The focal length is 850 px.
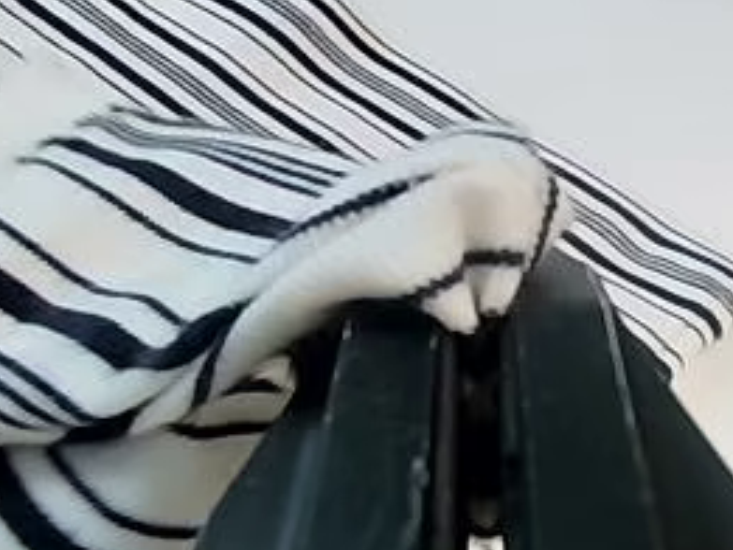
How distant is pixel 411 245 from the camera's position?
0.073 metres

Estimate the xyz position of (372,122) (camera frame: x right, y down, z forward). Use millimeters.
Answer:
(2, -40, 221)

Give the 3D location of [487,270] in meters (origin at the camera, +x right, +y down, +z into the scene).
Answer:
(0.011, 0.000, 0.074)

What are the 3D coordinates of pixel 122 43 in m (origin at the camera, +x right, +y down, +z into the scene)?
(-0.061, -0.059, 0.225)

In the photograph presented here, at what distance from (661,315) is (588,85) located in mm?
88

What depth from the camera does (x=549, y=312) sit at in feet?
0.233

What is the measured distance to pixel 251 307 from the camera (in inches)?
3.10

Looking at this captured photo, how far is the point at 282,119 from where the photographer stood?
0.216m

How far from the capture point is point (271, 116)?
8.52 inches

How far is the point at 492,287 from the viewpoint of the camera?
0.240 feet

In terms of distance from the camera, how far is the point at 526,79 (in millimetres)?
248

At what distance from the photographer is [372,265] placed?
0.072 meters

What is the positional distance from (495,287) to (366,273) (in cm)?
1.1

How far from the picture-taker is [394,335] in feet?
0.232
